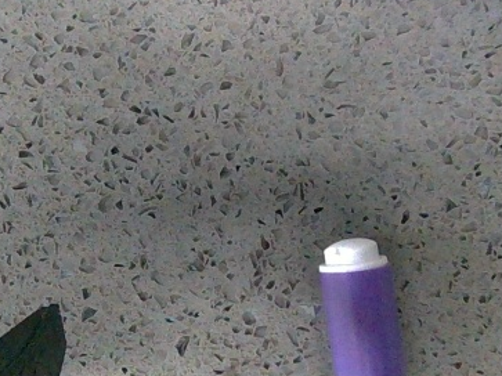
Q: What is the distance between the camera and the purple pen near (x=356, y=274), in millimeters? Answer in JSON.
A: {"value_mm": 116}
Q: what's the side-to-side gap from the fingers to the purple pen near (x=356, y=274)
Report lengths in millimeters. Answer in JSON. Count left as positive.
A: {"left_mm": -17}
